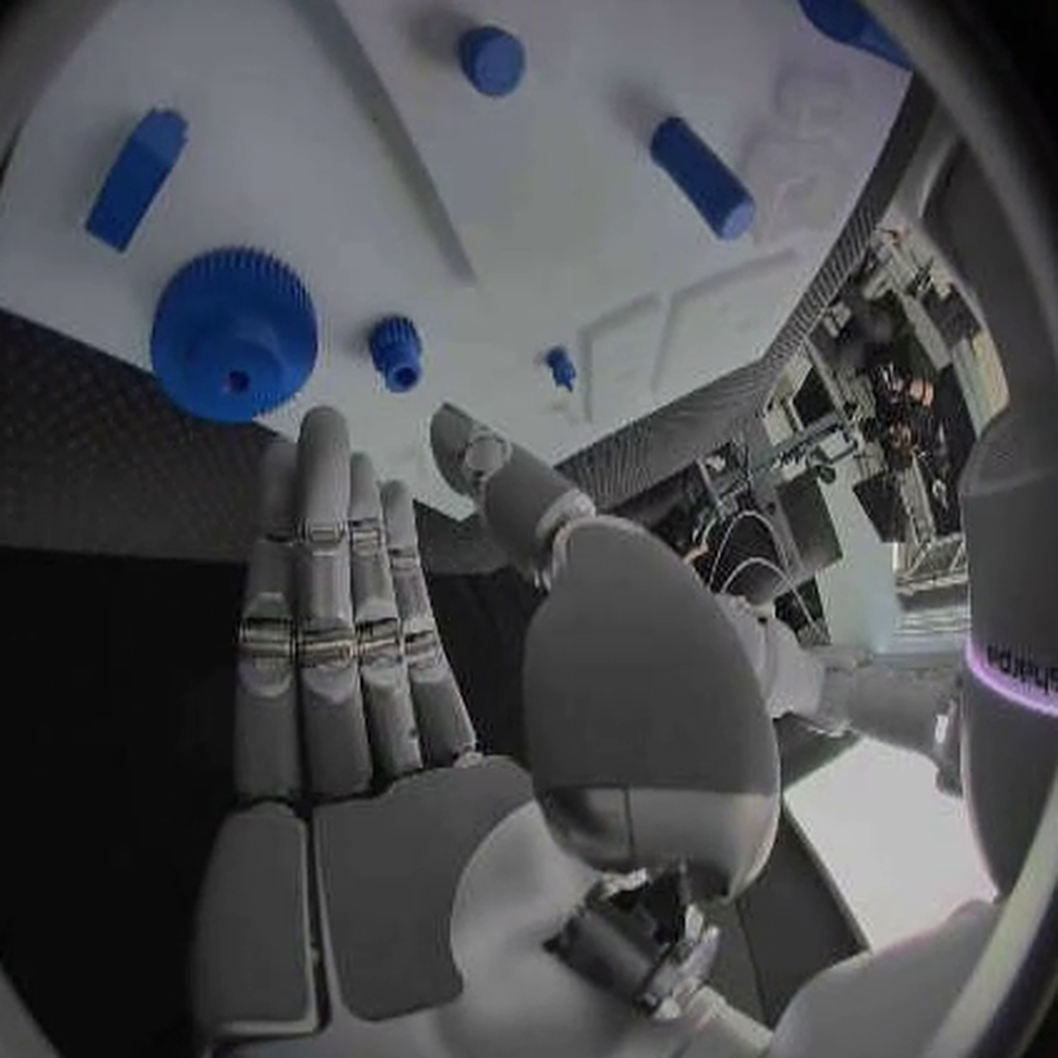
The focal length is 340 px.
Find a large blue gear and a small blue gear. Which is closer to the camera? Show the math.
Large blue gear: pixel (231, 336), depth ~ 7.8 cm
Small blue gear: pixel (398, 348), depth ~ 12.1 cm
Depths: 7.8 < 12.1
Answer: large blue gear
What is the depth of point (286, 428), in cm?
15.2
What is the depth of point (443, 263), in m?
0.11
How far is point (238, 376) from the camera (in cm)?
9.6
